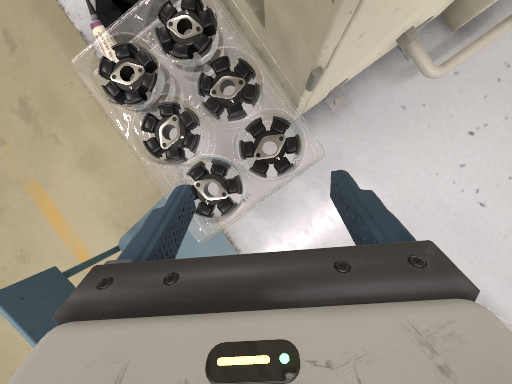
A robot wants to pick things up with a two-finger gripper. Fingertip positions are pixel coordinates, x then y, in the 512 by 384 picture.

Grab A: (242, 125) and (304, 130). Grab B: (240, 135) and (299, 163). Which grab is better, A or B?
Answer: B

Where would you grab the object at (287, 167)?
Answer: [[233, 150], [306, 149]]

